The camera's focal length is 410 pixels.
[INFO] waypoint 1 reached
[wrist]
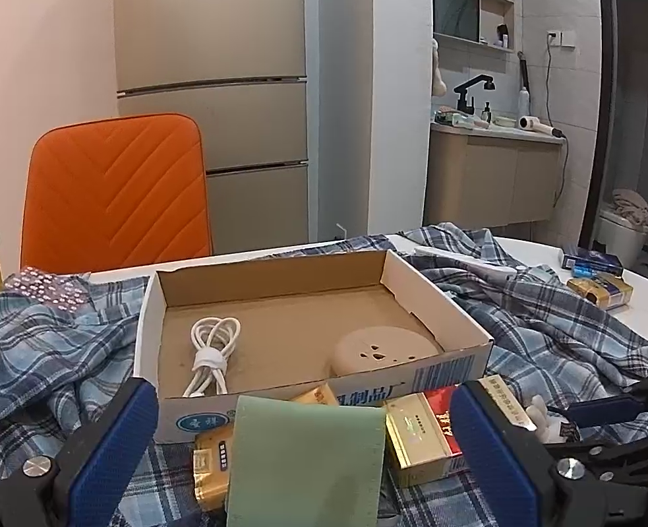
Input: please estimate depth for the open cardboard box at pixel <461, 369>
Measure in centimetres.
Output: about 26.9cm
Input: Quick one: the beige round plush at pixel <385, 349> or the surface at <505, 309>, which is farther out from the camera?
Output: the surface at <505, 309>
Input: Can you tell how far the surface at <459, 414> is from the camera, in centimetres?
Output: about 10.1cm
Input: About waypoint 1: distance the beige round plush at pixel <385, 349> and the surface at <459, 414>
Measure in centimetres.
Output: about 20.1cm
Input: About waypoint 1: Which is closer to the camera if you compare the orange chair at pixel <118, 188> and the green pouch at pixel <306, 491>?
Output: the green pouch
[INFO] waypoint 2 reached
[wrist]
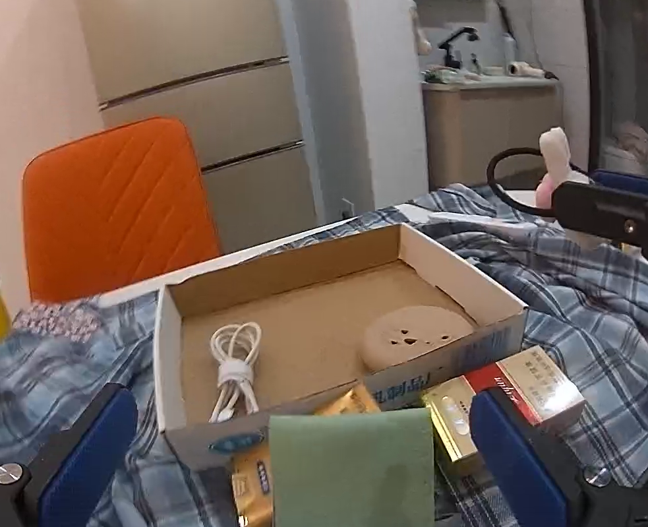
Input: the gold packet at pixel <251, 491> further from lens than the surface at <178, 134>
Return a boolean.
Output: false
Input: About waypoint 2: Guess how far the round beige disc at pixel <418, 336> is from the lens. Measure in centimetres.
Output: about 27.7cm
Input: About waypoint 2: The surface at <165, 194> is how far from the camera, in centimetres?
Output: about 59.3cm
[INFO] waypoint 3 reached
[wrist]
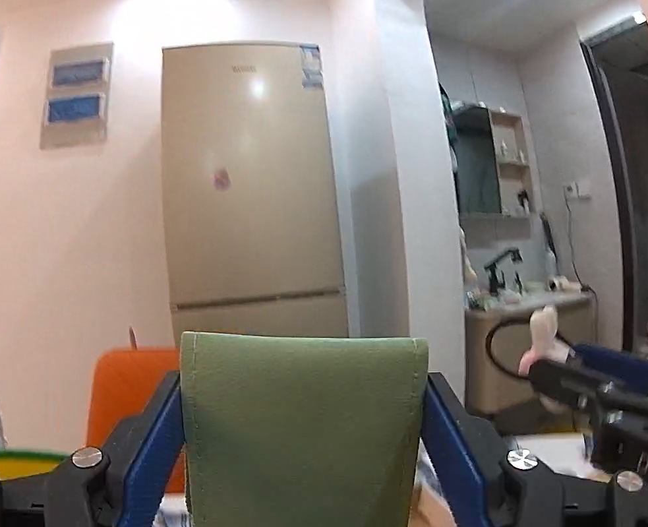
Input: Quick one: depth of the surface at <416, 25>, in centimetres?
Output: about 144.2cm
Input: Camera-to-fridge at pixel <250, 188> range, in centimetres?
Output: about 115.9cm
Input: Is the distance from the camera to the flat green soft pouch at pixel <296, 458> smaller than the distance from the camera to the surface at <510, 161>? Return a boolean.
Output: true
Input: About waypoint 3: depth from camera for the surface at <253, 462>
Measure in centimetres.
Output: about 10.5cm
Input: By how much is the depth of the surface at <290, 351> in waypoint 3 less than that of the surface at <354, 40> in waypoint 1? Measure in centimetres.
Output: 116.7cm
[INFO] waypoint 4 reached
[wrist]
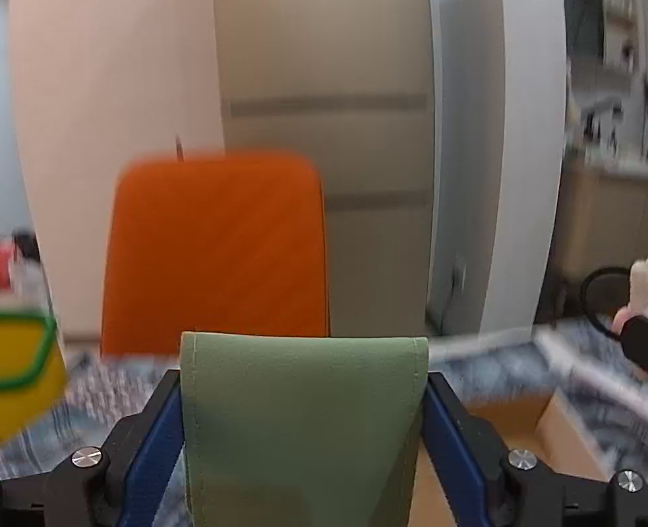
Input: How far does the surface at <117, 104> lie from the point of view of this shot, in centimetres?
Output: about 127.8cm
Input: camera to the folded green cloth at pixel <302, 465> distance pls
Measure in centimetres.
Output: about 10.6cm
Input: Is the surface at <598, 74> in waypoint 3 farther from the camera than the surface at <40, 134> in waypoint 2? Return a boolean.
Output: true
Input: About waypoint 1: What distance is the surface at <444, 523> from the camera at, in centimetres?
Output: about 18.2cm
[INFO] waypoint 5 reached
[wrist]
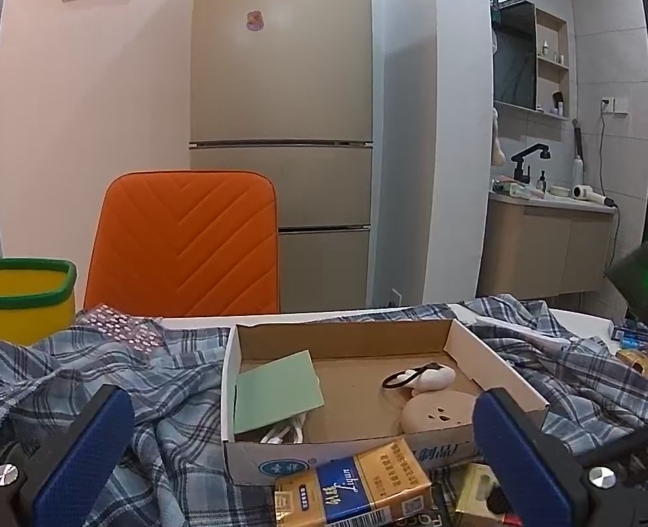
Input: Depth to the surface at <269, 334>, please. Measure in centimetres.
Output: about 40.3cm
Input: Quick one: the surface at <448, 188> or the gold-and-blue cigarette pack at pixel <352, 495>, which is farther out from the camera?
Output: the surface at <448, 188>
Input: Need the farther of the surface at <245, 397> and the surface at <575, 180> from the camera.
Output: the surface at <575, 180>
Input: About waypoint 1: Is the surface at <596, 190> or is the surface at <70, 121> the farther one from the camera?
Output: the surface at <596, 190>
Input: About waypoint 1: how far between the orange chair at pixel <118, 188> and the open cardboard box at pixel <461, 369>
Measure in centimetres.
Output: about 59.3cm
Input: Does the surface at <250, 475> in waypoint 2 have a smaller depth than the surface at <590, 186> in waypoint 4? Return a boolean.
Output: true
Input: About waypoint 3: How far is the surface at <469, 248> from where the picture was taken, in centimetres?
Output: about 198.0cm
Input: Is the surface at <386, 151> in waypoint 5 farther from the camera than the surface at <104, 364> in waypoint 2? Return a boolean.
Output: true
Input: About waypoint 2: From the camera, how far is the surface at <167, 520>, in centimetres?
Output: about 18.5cm
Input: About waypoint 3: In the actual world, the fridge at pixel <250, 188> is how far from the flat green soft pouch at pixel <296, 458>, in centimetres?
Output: about 110.8cm
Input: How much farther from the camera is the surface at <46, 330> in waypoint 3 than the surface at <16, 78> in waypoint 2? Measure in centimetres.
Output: 32.8cm
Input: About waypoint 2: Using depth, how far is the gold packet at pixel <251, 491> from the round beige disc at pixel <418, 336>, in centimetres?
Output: about 15.6cm
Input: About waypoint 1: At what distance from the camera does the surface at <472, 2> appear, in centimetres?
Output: about 160.9cm
